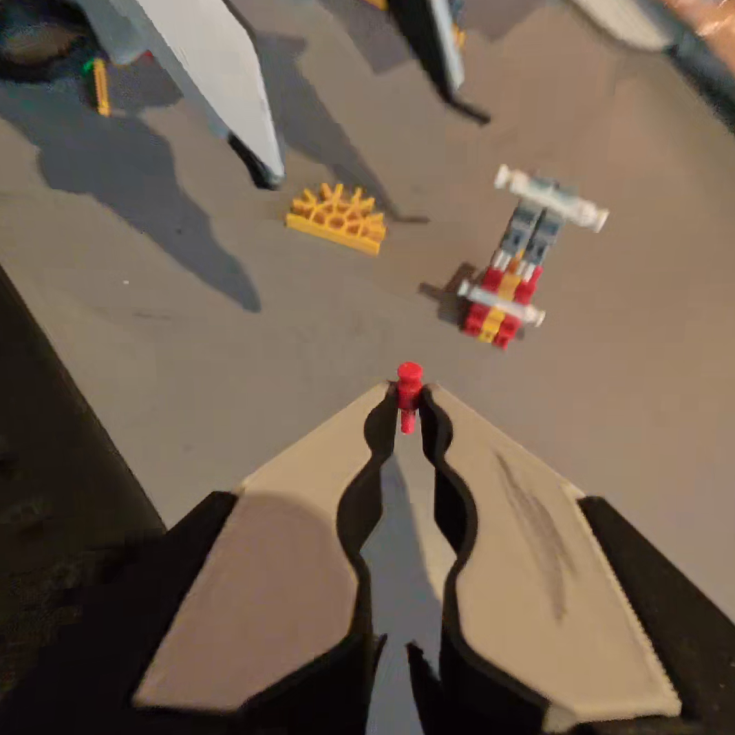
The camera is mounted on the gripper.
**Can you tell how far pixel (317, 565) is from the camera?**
roughly 0.079 m

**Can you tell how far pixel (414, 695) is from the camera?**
roughly 0.162 m

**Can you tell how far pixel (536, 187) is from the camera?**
roughly 0.160 m

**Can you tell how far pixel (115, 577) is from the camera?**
roughly 0.157 m

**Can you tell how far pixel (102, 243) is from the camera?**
roughly 0.227 m

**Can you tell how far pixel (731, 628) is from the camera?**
roughly 0.064 m

